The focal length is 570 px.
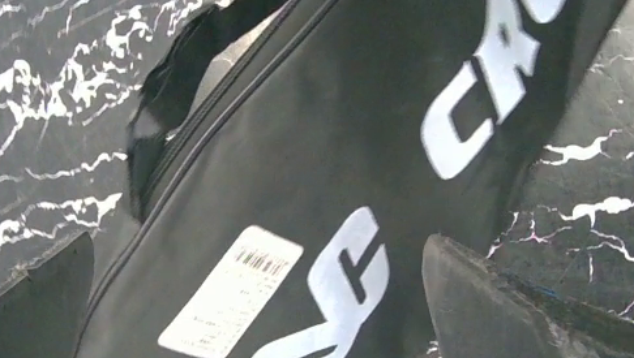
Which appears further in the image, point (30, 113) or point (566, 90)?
point (30, 113)

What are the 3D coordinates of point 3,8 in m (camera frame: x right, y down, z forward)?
(-0.285, -0.155, 0.487)

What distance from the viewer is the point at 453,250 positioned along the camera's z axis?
0.135m

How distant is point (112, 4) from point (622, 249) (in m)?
0.395

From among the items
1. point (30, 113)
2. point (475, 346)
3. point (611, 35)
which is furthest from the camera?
point (30, 113)

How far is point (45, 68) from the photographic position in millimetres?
474

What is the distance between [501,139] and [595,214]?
0.077 meters

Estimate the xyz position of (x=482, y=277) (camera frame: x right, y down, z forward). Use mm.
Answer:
(32, 20, 116)

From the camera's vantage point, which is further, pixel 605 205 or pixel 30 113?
pixel 30 113

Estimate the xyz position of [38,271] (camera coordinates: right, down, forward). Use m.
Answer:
(-0.057, 0.019, 0.112)

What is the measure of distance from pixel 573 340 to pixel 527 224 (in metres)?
0.273

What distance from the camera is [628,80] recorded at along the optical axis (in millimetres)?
320

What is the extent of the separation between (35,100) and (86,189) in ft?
0.314

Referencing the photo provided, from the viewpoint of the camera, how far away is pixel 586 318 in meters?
0.096

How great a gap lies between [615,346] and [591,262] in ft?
0.910

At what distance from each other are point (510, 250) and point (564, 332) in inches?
10.71

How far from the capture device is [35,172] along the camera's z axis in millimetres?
486

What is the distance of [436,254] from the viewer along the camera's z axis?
145mm

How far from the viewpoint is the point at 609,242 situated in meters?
0.329

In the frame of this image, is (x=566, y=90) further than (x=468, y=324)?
Yes

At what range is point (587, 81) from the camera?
0.327 metres

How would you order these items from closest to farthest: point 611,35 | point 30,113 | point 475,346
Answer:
point 475,346 < point 611,35 < point 30,113

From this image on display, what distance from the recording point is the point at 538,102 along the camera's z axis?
31.1 cm
